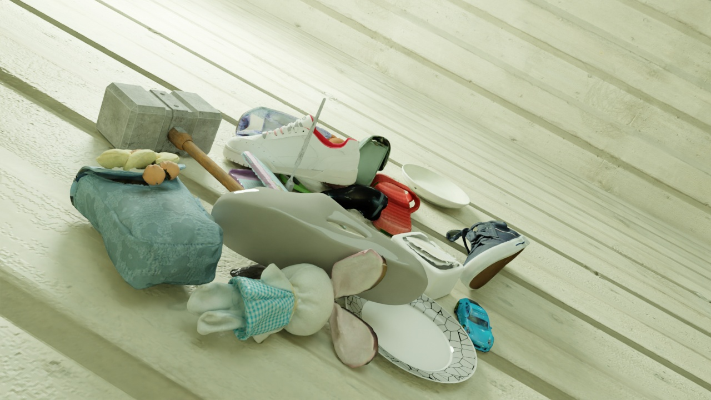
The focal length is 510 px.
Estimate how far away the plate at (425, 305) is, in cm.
66.1
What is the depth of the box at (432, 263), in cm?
80.0
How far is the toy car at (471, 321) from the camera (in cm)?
74.4
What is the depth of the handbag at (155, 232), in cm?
55.0
